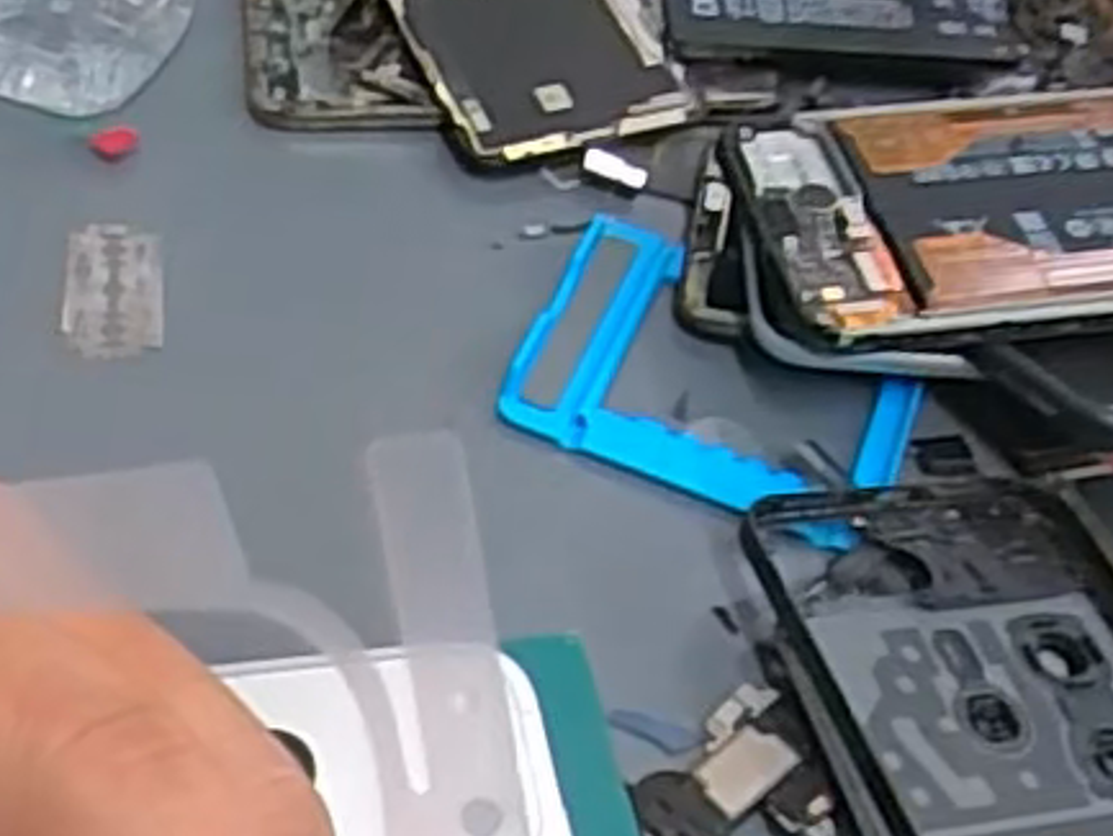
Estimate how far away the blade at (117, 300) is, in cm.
34.5
